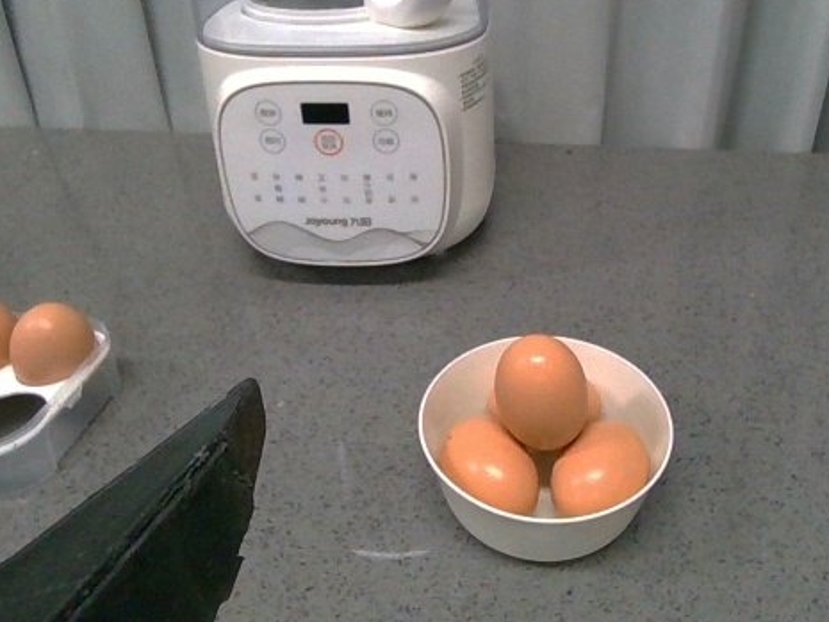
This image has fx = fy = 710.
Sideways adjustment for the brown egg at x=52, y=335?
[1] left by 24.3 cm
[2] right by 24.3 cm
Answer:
[1]
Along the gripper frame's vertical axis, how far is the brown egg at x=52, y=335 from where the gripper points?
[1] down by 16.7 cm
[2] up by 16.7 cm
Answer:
[1]
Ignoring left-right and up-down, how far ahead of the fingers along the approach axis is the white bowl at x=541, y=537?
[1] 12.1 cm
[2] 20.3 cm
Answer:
[1]
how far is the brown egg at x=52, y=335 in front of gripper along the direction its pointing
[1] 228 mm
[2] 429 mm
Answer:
[1]
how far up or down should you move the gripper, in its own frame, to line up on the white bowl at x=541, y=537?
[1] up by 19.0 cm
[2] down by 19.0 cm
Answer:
[2]
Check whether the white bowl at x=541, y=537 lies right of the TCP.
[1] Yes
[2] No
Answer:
[1]
